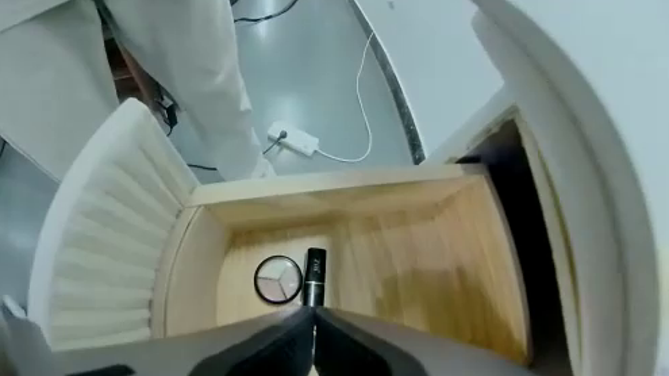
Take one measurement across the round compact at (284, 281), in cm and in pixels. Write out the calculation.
Actual span ≈ 5.3 cm
Edges: (254, 281), (303, 281)
Apparent span = 303 − 254 = 49 px
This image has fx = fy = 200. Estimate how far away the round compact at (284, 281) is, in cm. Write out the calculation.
Depth = focal length × actual span / apparent span = 200 × 5.3 / 49 = 21.6 cm
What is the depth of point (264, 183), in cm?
14.3
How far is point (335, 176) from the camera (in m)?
0.152
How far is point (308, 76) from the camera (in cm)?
109.5
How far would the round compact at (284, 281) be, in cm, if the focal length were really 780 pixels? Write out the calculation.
Depth = focal length × actual span / apparent span = 780 × 5.3 / 49 = 84.4 cm
